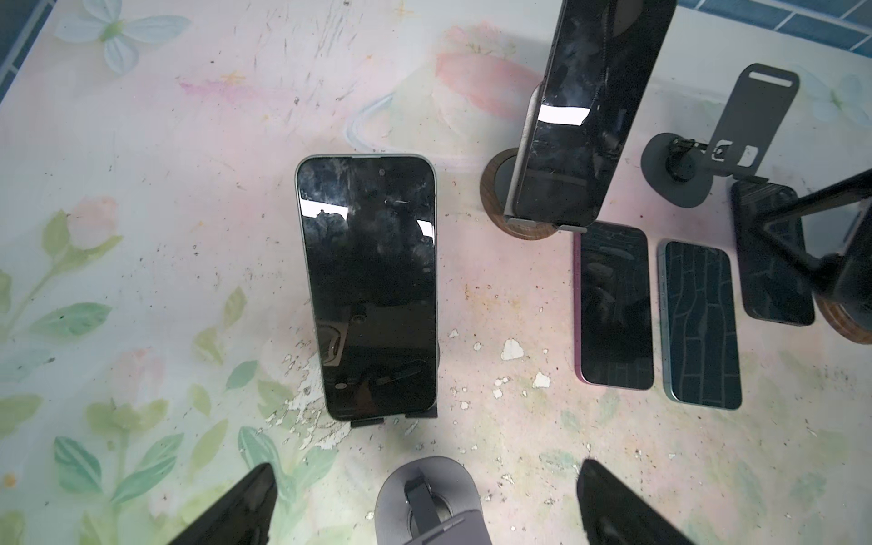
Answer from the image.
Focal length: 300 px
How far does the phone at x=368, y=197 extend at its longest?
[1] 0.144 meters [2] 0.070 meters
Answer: 1
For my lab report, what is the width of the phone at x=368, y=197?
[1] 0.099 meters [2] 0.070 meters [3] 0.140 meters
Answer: 2
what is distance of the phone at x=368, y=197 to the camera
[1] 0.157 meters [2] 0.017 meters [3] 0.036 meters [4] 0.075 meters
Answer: 1
